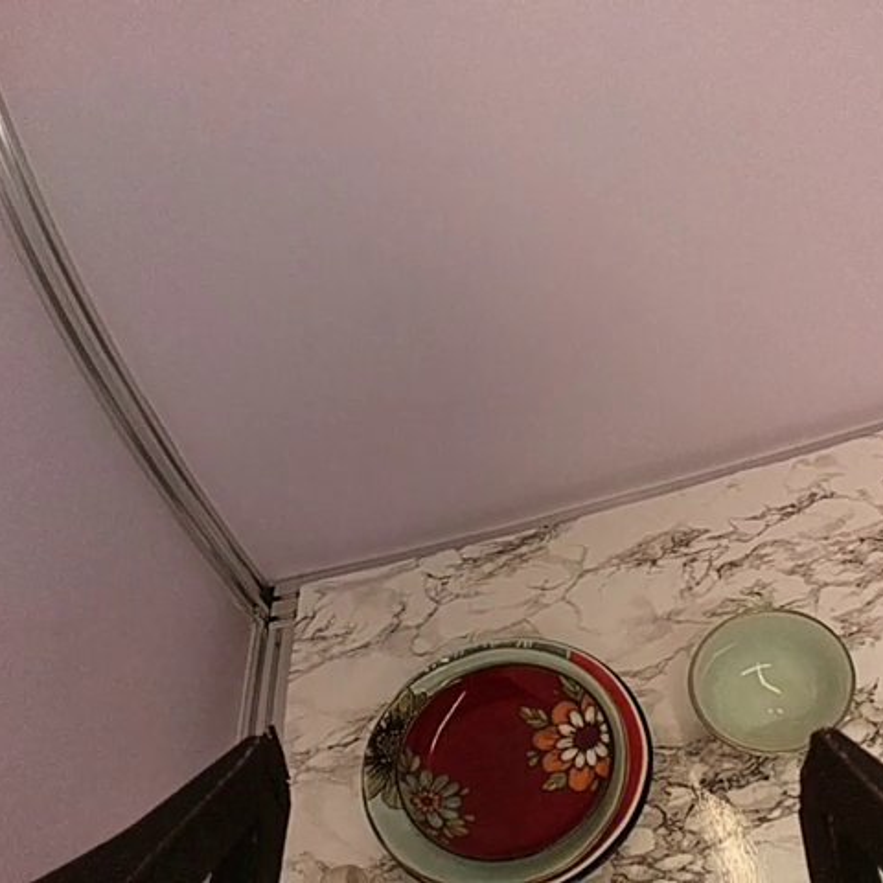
The pale green bowl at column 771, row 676 within 8 in of the fingers' ends?

no

